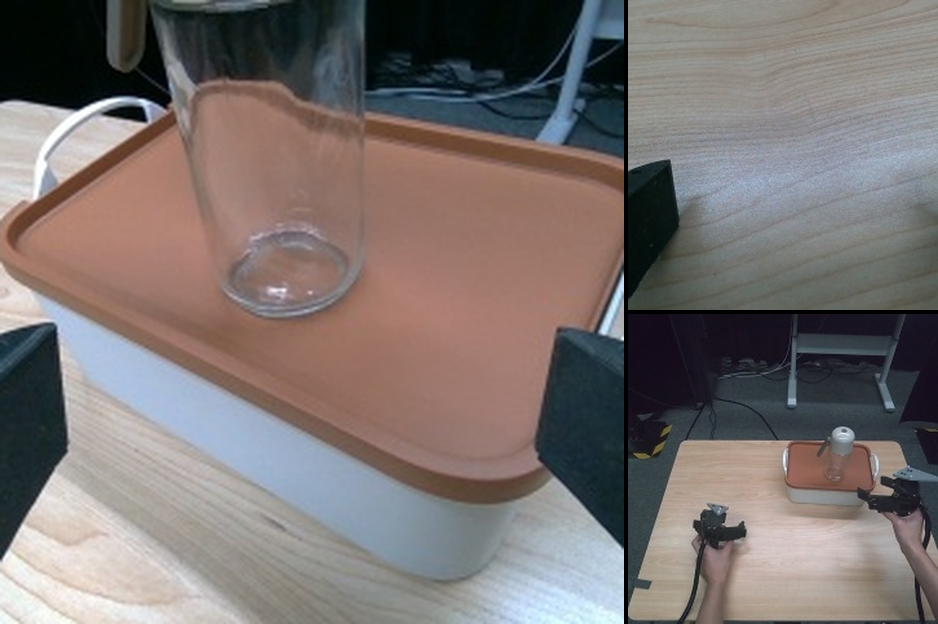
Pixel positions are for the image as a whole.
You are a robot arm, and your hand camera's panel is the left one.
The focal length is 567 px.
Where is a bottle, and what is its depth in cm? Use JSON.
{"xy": [281, 167], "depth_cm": 17.2}
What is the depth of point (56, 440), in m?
0.09
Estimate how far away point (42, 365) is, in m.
0.09
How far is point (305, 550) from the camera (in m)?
0.24
